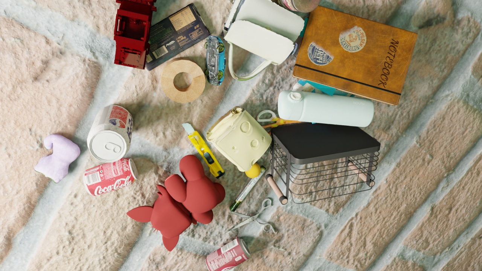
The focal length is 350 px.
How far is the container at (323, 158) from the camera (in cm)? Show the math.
Opposite edges: (270, 163), (377, 163)
True size parallel to the image plane ≈ 25.4 cm
Size in the image = 377 - 270 = 107 px
Distance from the camera = focal length × true size / size in the image = 350 × 25.4 / 107 = 83.1 cm
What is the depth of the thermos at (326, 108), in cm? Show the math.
Opposite edges: (277, 103), (374, 112)
True size parallel to the image plane ≈ 21.3 cm
Size in the image = √((374 - 277)² + (112 - 103)²) = 97 px
Distance from the camera = focal length × true size / size in the image = 350 × 21.3 / 97 = 76.9 cm
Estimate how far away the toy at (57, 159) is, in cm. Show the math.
Opposite edges: (66, 138), (44, 176)
True size parallel to the image plane ≈ 9.4 cm
Size in the image = √((66 - 44)² + (176 - 138)²) = 44 px
Distance from the camera = focal length × true size / size in the image = 350 × 9.4 / 44 = 74.8 cm
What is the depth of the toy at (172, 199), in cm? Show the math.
Opposite edges: (136, 220), (198, 159)
True size parallel to the image plane ≈ 20.7 cm
Size in the image = √((198 - 136)² + (220 - 159)²) = 87 px
Distance from the camera = focal length × true size / size in the image = 350 × 20.7 / 87 = 83.3 cm
